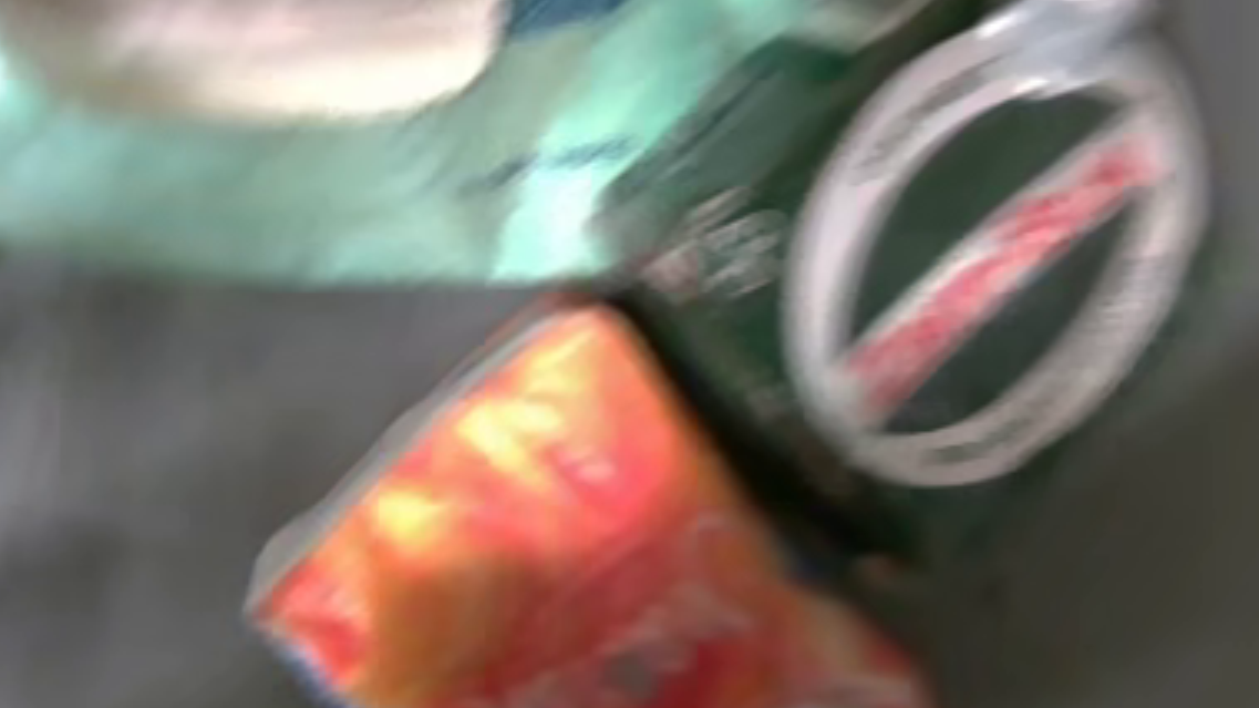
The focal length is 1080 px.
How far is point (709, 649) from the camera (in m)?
0.131
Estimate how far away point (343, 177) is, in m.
0.108
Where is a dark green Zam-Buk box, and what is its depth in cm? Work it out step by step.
Pixel: (908, 227)
Opposite edges: (713, 427), (1149, 38)
Span in pixels = sqrt((1149 - 713)^2 + (427 - 38)^2) = 584 px
Actual span: about 6.7 cm
Depth = focal length * actual span / span in pixels = 1080 * 6.7 / 584 = 12.4 cm
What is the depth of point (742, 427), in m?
0.127
